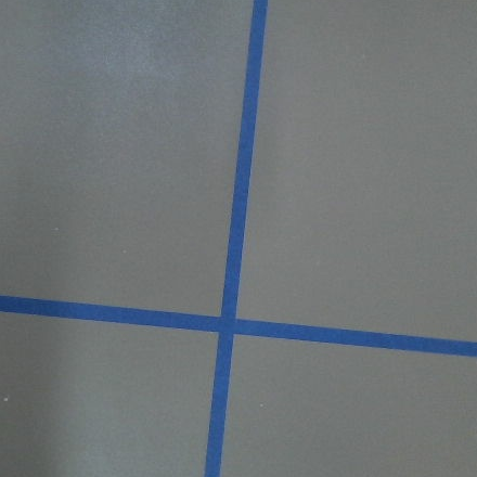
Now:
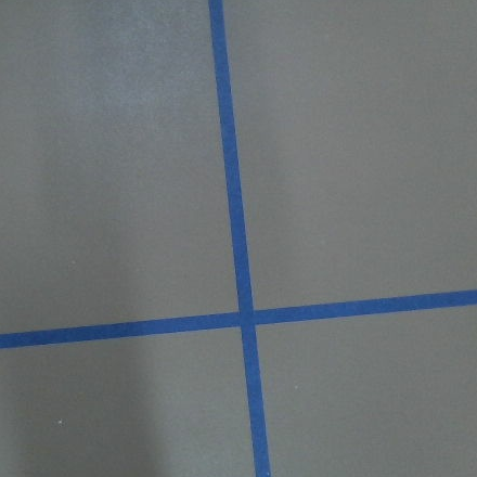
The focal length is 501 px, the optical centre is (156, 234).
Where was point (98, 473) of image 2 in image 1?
[37, 462]
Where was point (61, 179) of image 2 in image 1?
[61, 137]
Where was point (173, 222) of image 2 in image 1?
[172, 211]
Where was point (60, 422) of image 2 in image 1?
[6, 400]
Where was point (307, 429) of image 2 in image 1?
[263, 449]
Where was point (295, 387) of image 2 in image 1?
[260, 404]
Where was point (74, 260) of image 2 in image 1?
[57, 228]
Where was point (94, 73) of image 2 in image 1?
[121, 32]
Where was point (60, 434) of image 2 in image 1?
[3, 413]
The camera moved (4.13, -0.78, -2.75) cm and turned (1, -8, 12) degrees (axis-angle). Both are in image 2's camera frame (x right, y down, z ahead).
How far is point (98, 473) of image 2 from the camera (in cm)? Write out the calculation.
Same point in image 1: (37, 462)
Lens distortion: small
Without the rotation = (37, 462) rotated by (-1, 8, -12) degrees = (158, 481)
Disparity in x = 158 - 98 = 60 px
Pixels from centre = 158 - 156 = 2 px
Depth = (focal length × move right - pixels from centre × move ahead) / disparity = (501 × 4.13 - 2 × (-2.75)) / 60 = (2069.13 - (-5.5)) / 60 = 2074.63 / 60 = 34.6 cm
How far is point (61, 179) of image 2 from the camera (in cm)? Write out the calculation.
Same point in image 1: (61, 137)
Lens distortion: small
Without the rotation = (61, 137) rotated by (-1, 8, -12) degrees = (115, 162)
Disparity in x = 115 - 61 = 54 px
Pixels from centre = 115 - 156 = -41 px
Depth = (focal length × move right - pixels from centre × move ahead) / disparity = (501 × 4.13 - (-41) × (-2.75)) / 54 = (2069.13 - 112.75) / 54 = 1956.38 / 54 = 36.2 cm
